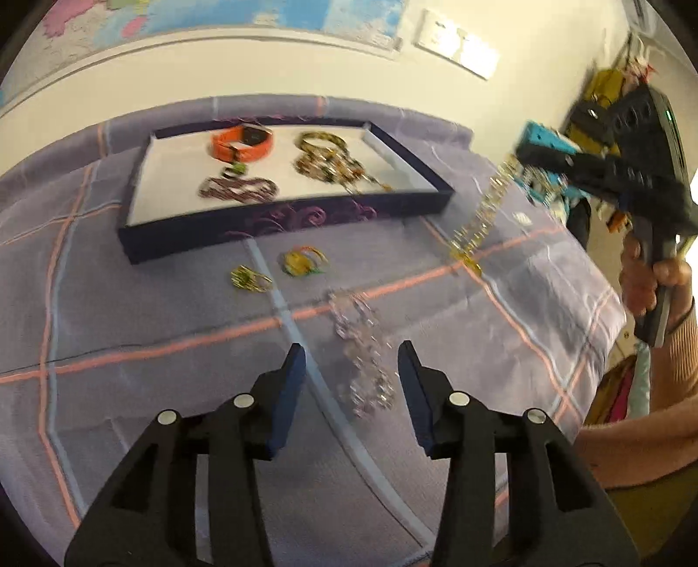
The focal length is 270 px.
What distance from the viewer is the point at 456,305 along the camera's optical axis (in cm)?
19.0

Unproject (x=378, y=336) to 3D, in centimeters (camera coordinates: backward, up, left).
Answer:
(-15.7, -3.3, -1.6)

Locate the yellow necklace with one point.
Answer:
[477,222]

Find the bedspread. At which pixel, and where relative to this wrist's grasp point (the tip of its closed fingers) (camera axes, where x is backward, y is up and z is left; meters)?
[131,314], offset (0.012, 0.015, 0.130)

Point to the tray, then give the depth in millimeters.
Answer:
(283,216), 181 millimeters

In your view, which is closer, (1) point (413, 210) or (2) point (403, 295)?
(2) point (403, 295)

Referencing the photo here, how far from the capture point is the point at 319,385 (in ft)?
0.42

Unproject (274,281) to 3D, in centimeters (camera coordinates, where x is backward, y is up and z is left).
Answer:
(-16.3, 0.0, 4.8)

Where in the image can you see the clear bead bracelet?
(363, 344)

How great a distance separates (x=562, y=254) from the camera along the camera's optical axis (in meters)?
0.31

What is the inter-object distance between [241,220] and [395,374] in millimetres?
136

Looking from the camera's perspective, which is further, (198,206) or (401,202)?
(401,202)

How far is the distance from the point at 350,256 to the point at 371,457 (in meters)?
0.13

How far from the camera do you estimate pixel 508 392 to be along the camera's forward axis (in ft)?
0.49

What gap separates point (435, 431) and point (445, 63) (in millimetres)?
605

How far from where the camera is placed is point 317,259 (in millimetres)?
185

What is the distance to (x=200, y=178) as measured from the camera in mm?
210

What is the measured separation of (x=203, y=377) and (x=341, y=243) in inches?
5.30

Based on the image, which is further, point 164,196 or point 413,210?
point 413,210

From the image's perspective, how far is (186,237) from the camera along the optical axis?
0.493 ft

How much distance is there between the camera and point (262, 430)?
0.07 meters
